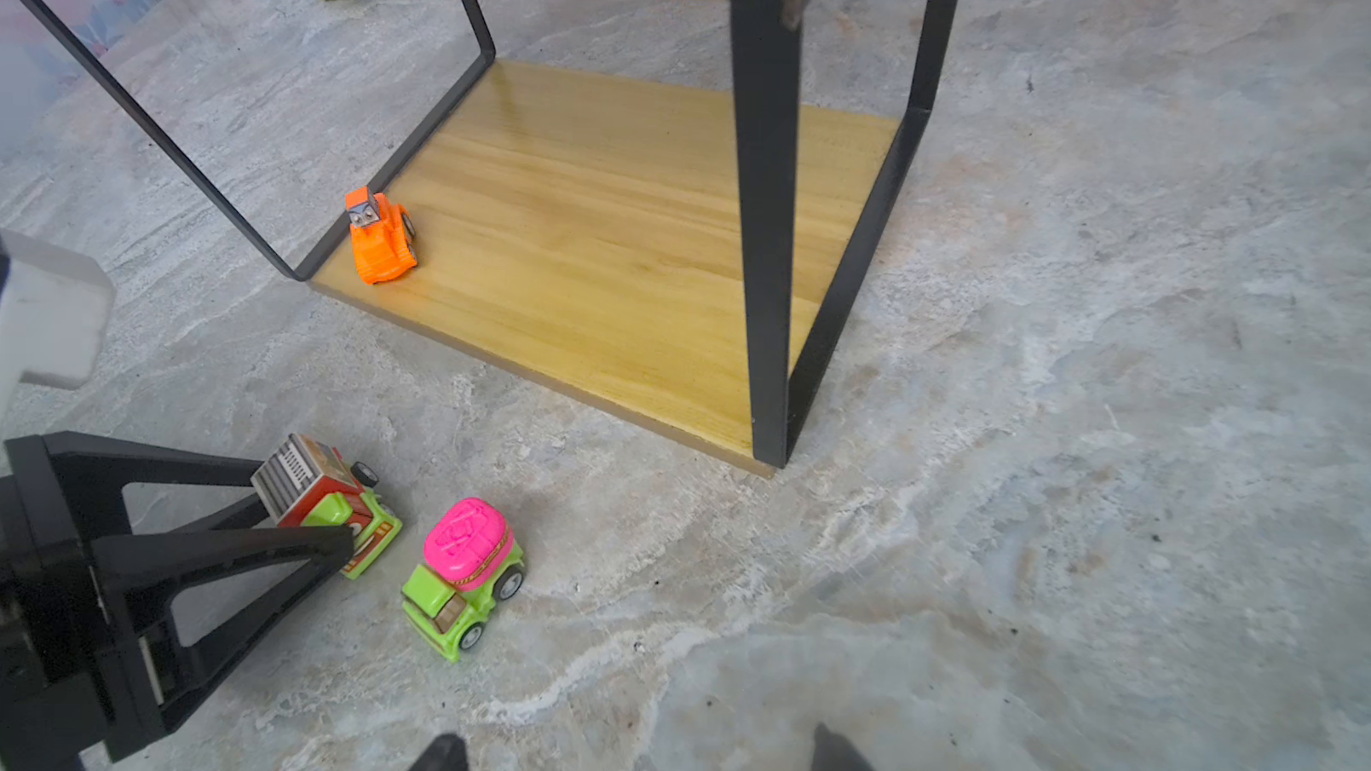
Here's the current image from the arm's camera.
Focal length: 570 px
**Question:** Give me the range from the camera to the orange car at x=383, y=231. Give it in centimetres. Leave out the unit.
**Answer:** 29.8

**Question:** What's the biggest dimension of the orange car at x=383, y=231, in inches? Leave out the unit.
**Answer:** 1.8

